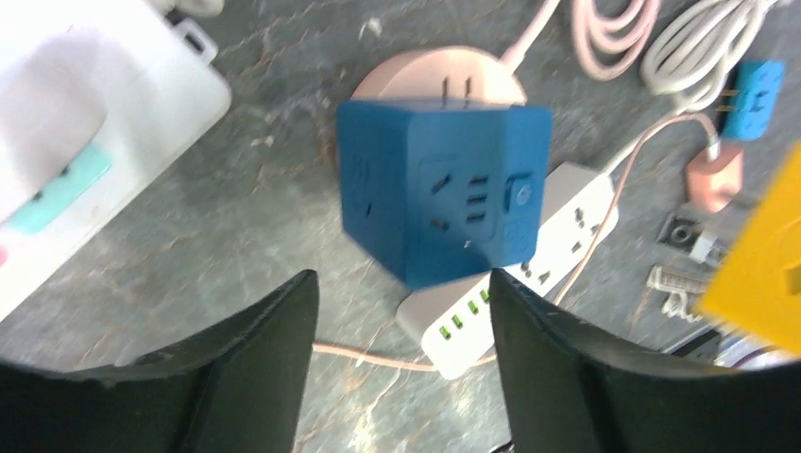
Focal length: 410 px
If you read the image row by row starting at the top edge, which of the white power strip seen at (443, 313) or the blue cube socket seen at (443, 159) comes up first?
the blue cube socket
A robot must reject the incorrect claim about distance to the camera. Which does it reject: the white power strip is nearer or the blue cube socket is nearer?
the white power strip is nearer
